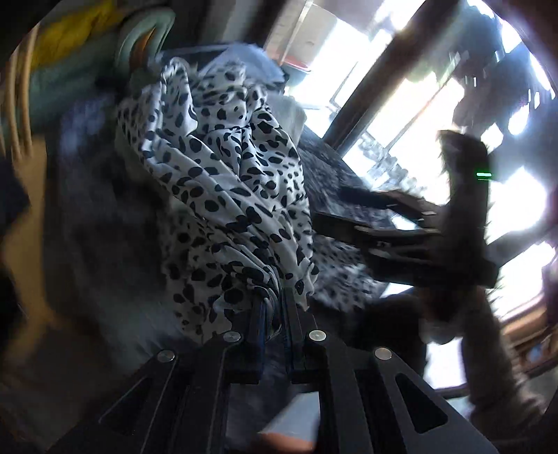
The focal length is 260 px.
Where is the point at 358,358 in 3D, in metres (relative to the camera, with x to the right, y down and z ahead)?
(0.024, 0.035, 0.068)

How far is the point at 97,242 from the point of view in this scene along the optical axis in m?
0.21

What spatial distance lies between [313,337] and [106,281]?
224 millimetres

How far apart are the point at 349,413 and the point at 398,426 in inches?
0.51

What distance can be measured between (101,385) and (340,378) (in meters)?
0.22

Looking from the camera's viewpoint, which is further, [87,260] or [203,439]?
[87,260]

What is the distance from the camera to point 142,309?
8.20 inches

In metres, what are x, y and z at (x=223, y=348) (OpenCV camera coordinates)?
(-0.018, 0.033, 0.071)

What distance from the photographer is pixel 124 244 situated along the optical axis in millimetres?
229

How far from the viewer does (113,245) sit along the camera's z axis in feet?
0.73

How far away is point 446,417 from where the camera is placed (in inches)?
1.64

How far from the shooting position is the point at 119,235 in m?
0.23

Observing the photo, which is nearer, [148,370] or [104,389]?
[148,370]

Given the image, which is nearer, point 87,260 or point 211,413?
point 211,413

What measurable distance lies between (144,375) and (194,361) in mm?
16

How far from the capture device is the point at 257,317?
0.09 metres

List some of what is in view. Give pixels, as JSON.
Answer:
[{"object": "bright window", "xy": [419, 115]}, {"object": "spotted cloth", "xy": [223, 189]}]

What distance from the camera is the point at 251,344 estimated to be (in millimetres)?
76
